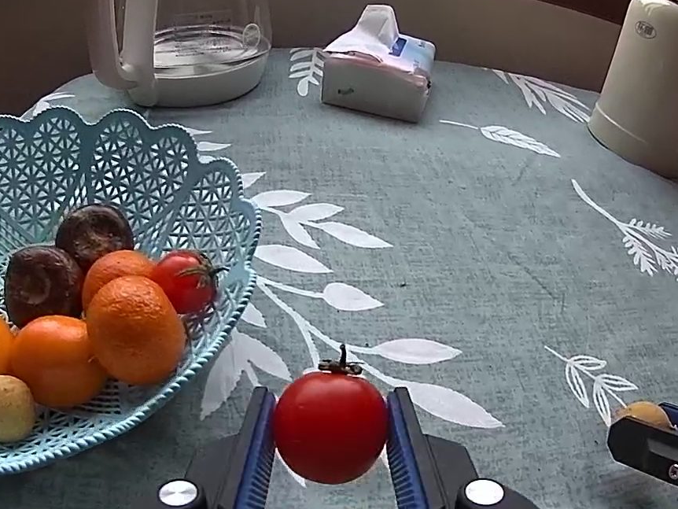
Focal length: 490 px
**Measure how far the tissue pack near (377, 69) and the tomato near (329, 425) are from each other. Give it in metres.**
0.359 m

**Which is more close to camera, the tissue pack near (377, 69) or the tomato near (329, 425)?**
The tomato

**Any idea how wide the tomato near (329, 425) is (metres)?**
0.028 m

